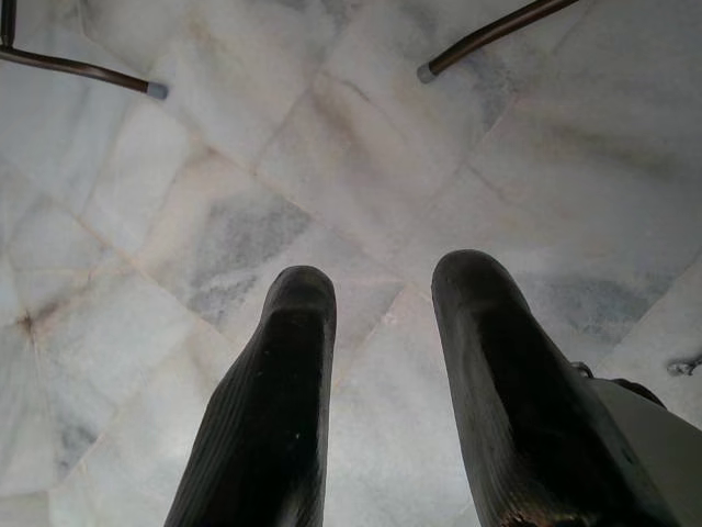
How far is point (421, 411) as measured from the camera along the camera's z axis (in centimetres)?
64.3

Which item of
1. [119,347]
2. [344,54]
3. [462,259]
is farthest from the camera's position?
[119,347]

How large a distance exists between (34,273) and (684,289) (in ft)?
3.469

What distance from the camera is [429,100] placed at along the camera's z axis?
2.141 feet

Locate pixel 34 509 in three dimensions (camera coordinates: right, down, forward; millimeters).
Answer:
(-587, 451, 819)

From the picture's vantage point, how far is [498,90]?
62.9 centimetres

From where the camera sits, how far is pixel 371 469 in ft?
2.158

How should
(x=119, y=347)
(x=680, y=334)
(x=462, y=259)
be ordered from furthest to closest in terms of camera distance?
(x=119, y=347)
(x=680, y=334)
(x=462, y=259)

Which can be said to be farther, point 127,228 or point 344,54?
point 127,228

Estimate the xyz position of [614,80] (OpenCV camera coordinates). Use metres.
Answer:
(0.349, -0.246, 0.594)

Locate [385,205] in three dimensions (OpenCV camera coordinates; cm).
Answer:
(4.6, -8.6, 66.3)

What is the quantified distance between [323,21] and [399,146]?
0.788 ft

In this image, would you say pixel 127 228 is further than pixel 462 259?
Yes

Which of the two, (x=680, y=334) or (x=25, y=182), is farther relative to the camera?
(x=25, y=182)

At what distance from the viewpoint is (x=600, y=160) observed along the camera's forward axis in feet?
1.956

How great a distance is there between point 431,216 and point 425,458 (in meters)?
0.347

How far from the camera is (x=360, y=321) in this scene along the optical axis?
668 millimetres

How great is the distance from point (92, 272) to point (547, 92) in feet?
2.626

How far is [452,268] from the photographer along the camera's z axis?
95mm

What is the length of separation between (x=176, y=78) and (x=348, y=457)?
68.7 cm

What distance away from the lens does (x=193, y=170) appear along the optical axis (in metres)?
0.746

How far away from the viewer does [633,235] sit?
585mm

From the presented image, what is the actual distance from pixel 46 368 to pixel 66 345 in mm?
62
